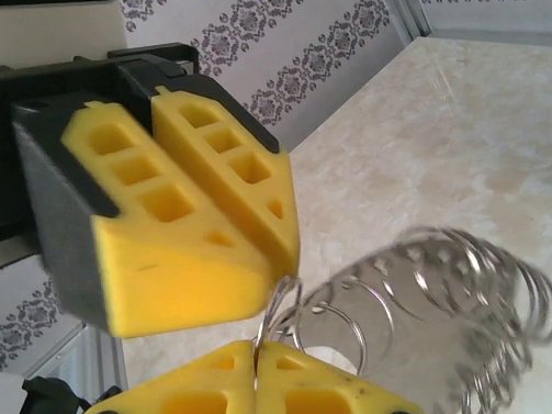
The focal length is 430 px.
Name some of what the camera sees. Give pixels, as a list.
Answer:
- big silvery metal keyring [430, 312]

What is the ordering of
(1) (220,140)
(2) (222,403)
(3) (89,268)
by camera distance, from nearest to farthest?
(2) (222,403)
(3) (89,268)
(1) (220,140)

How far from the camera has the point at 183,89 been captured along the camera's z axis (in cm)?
12.8

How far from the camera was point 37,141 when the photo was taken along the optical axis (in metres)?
0.094

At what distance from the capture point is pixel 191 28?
2.143 ft

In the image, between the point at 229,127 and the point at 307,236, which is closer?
the point at 229,127

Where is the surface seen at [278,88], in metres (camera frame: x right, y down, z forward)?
(0.003, -0.206, 0.750)

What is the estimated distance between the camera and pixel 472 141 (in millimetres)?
521

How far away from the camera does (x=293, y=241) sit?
4.10 inches

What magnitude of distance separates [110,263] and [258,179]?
0.047m

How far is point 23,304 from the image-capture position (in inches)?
27.96

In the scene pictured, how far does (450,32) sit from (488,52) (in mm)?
141

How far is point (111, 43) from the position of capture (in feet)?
0.459

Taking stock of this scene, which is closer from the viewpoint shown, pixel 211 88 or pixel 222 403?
pixel 222 403

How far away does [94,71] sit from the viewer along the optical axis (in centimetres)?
12.5

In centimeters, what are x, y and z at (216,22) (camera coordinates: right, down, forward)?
(-9.3, -28.8, 66.5)

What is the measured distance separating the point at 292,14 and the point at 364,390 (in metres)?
0.727

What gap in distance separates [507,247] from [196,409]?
1.330ft
